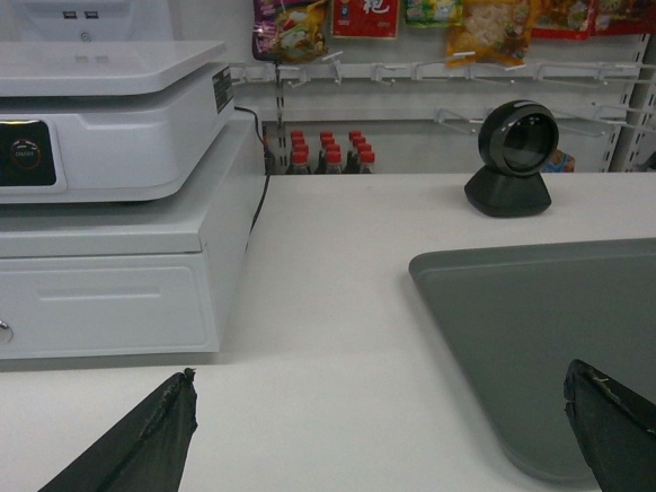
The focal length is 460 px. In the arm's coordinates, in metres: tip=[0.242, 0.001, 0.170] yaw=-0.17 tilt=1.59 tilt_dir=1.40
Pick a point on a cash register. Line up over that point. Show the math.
Cash register: pixel (90, 191)
Where the gripper would land: below the image
Offset right in the image ≈ -0.151 m
Offset up in the image ≈ 0.187 m
Image right, in the arm's axes = (cos(yaw), sin(yaw)) = (cos(-0.17), sin(-0.17)) = (0.986, -0.169)
Image up, in the arm's axes = (-sin(yaw), cos(yaw)) = (0.169, 0.986)
Move = offset right × image right + offset up × image up = -0.151 × (0.986, -0.169) + 0.187 × (0.169, 0.986) = (-0.117, 0.210) m
Goal = tip + move = (0.242, 0.001) + (-0.117, 0.210) = (0.125, 0.211) m
Distance to move = √((-0.117)² + 0.210²) = 0.240 m
Lined up already (within 0.02 m)? 0.240 ≥ 0.02, so no
